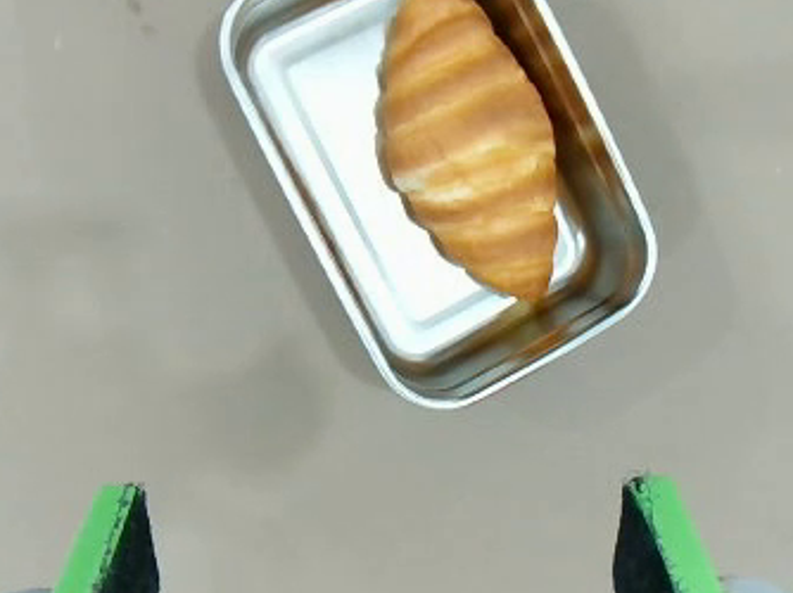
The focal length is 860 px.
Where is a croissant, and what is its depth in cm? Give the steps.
Location: (466, 134)
Edge pixels: (390, 27), (552, 269)
Span in the image = √((552 - 390)² + (269 - 27)²) = 291 px
Physical span ≈ 12.4 cm
Depth = focal length · physical span / span in the image = 860 · 12.4 / 291 = 36.6 cm
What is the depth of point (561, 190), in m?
0.372
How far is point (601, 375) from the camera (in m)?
0.398
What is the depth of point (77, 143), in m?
0.359
